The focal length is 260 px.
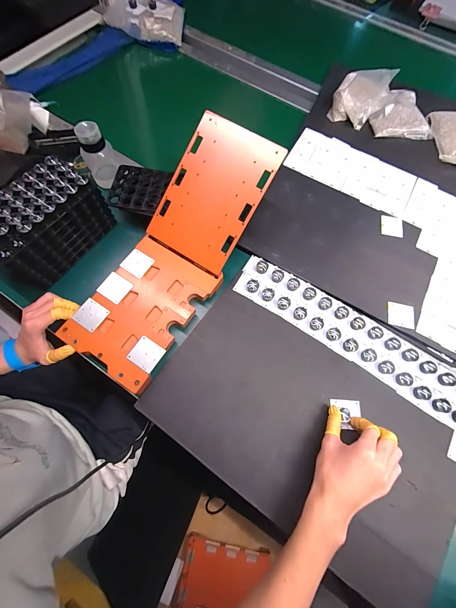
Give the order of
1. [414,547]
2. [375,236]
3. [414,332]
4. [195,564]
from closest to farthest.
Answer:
[414,547] < [414,332] < [375,236] < [195,564]

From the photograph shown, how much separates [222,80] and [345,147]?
0.44 metres

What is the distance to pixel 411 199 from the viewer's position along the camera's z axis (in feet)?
1.85

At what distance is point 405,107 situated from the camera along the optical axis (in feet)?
2.15

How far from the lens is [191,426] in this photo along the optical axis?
410mm

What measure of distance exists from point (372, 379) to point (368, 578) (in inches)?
10.67

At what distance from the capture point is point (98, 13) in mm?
783

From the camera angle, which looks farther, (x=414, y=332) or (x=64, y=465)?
(x=414, y=332)

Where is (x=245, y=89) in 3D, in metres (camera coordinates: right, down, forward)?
(0.050, -0.619, 0.740)

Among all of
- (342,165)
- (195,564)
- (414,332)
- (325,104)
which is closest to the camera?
(414,332)

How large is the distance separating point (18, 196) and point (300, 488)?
0.63 metres

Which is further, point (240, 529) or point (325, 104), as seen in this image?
point (240, 529)

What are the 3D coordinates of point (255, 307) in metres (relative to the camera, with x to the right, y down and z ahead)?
(0.051, 0.006, 0.478)

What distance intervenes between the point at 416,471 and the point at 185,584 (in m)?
0.75

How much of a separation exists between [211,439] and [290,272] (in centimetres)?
32.8

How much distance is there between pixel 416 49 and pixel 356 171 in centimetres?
73.5

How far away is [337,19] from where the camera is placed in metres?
0.89

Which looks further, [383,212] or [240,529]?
[240,529]

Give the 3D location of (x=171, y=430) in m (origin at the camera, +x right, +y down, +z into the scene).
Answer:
(-0.089, 0.200, 0.404)

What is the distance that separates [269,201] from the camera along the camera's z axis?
540 millimetres

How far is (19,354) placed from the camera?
0.43 m

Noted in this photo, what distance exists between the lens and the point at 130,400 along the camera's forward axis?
0.58 meters

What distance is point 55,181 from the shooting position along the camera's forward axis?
0.42m
